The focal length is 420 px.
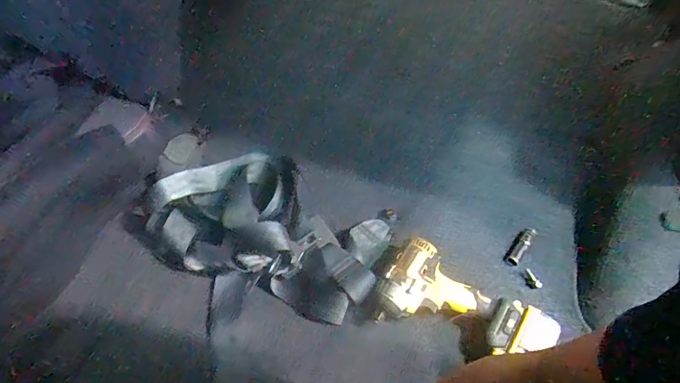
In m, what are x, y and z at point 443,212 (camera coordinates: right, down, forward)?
(0.185, 0.038, 0.759)

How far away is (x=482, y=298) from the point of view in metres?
0.616

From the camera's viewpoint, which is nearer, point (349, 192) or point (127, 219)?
point (127, 219)

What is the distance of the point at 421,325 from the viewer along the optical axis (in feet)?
2.061

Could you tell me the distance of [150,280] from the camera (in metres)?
0.627

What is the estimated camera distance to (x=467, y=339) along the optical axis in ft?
2.009

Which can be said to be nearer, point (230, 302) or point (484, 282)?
point (230, 302)

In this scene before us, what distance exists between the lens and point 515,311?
587mm

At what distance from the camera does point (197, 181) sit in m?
0.696

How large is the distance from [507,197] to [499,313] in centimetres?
26.3

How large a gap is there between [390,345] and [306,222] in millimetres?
225

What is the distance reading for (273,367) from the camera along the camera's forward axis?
0.580m

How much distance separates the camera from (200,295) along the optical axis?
635 millimetres

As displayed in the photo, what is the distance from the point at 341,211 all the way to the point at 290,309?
0.615 ft

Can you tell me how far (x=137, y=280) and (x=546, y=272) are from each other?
0.635 m

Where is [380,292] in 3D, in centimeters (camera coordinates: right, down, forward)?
(5.7, 14.3, 60.3)

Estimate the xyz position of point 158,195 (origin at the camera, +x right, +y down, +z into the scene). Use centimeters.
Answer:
(-28.9, 0.6, 67.5)

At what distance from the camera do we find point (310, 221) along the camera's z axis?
685 mm

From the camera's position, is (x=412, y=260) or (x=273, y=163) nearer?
(x=412, y=260)

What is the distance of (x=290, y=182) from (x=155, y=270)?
0.824ft

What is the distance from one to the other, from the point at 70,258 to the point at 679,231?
85.9 centimetres
